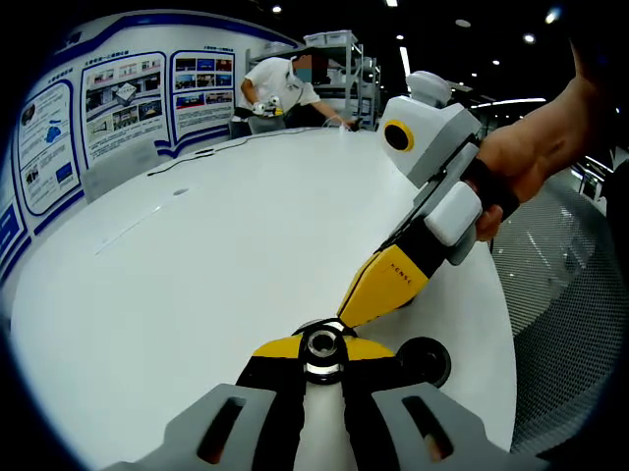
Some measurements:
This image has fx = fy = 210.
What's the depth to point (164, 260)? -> The camera is 0.210 meters from point (164, 260).
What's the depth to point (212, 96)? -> The camera is 1.829 meters from point (212, 96).
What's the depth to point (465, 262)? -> The camera is 0.212 meters from point (465, 262).
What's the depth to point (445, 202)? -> The camera is 0.089 meters from point (445, 202).
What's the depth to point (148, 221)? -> The camera is 0.293 meters from point (148, 221).
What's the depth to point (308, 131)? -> The camera is 1.247 meters from point (308, 131).
